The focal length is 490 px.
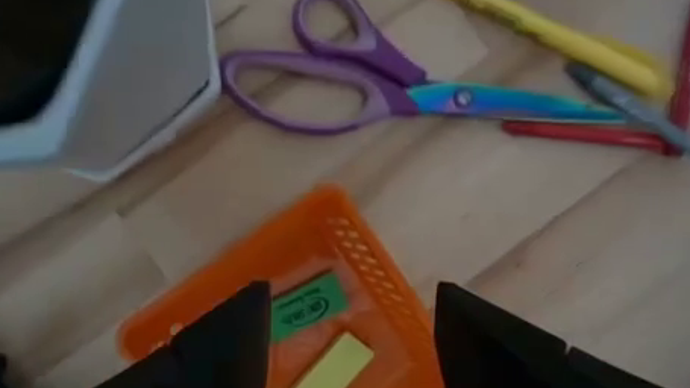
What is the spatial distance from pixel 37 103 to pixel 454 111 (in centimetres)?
19.3

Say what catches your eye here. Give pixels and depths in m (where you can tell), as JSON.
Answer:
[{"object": "yellow block", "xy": [332, 375], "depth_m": 0.250}, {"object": "green eraser", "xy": [308, 308], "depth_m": 0.248}, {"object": "orange bin", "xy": [385, 264]}]

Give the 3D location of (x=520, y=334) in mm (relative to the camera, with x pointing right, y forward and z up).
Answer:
(28, 79, -22)

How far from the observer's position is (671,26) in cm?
27.9

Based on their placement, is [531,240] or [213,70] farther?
[531,240]

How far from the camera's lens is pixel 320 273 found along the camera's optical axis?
253mm

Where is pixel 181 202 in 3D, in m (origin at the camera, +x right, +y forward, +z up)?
(-0.084, 0.246, -0.004)

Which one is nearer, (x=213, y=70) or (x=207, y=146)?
(x=213, y=70)

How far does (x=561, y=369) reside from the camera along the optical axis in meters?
0.07

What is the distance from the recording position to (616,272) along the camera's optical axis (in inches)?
11.01

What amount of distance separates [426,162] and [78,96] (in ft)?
0.61

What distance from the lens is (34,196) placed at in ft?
0.78

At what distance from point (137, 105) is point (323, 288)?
0.419ft

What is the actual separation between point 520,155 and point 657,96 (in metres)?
0.08

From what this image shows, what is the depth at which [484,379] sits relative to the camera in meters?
0.08

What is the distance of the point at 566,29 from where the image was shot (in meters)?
0.26

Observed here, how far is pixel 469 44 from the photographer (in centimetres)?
26.4
